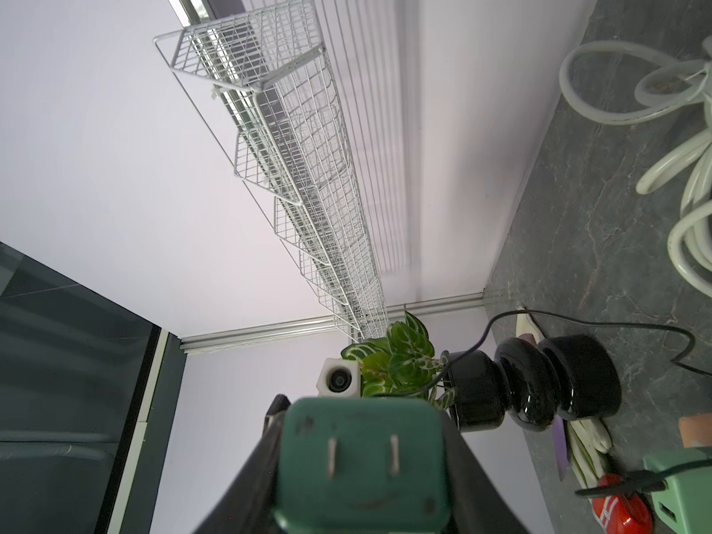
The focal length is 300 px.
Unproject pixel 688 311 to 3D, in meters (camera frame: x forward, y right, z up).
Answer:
(0.239, 0.266, -0.033)

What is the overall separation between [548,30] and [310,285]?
1.944ft

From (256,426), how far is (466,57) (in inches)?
35.05

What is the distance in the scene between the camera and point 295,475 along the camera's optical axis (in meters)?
0.069

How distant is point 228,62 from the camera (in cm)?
30.6

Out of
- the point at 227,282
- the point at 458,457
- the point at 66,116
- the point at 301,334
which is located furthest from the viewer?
the point at 301,334

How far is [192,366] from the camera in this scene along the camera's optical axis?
3.077 ft

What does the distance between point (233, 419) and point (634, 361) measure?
87.9 centimetres

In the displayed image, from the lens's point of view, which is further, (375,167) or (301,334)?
(301,334)

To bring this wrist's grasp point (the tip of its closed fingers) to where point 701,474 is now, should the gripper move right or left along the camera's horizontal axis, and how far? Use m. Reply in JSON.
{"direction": "right", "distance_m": 0.213}

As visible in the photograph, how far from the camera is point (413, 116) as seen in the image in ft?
1.360

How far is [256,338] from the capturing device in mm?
929

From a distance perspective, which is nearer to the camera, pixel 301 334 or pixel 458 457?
pixel 458 457

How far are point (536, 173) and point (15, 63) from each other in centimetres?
65.6

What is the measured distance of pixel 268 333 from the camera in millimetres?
925

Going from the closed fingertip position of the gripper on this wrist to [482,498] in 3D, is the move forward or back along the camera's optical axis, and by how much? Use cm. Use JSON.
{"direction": "back", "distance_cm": 3.1}

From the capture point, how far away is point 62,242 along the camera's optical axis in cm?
56.8

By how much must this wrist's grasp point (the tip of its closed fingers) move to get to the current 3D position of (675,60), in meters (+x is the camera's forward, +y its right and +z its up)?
(0.116, 0.232, 0.188)

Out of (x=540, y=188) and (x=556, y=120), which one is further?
(x=540, y=188)

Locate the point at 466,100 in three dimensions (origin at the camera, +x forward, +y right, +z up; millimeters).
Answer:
(396, 148, 208)

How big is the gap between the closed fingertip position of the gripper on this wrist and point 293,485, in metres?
0.032

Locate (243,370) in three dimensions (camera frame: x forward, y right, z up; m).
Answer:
(0.905, -0.338, -0.287)

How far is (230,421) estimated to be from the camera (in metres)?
0.843

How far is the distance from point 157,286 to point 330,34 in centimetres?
64.5

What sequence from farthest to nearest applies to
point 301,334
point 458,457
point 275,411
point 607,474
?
1. point 301,334
2. point 607,474
3. point 275,411
4. point 458,457

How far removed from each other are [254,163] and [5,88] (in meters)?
0.283

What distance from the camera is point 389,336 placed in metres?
0.367
